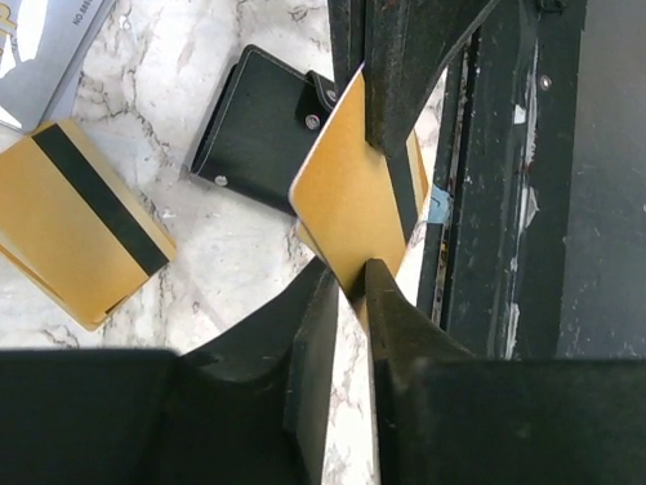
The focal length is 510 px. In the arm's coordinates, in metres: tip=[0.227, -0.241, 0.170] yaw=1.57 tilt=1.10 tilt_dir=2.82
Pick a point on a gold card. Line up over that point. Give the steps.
Gold card: pixel (49, 203)
Going straight down, the gripper lands at: (212, 274)
Gap right in the image ≈ -0.079 m
Gap up in the image ≈ 0.033 m
Image right, in the arm's axes = (cos(yaw), sin(yaw)) = (cos(1.57), sin(1.57)) = (0.001, 1.000)
Image up, in the arm's axes = (-sin(yaw), cos(yaw)) = (-1.000, 0.001)
Move = gap right * image right + gap up * image up = -0.079 * (0.001, 1.000) + 0.033 * (-1.000, 0.001) = (-0.033, -0.079) m
Goal = tip + move = (0.227, -0.241) + (-0.033, -0.079) = (0.194, -0.320) m
Distance to move = sqrt((-0.033)^2 + (-0.079)^2) = 0.086 m
Lined up already (within 0.02 m)? 0.086 >= 0.02, so no
